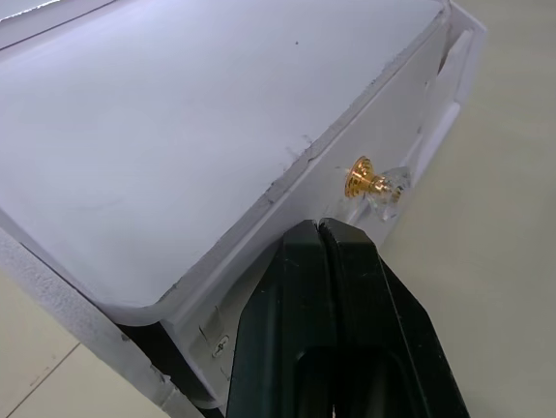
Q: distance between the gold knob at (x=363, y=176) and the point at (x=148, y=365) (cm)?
7.4 centimeters

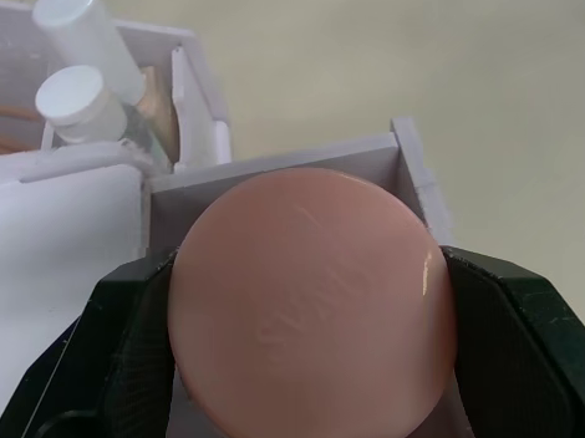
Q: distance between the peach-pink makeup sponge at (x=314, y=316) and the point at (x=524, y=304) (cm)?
3.2 centimeters

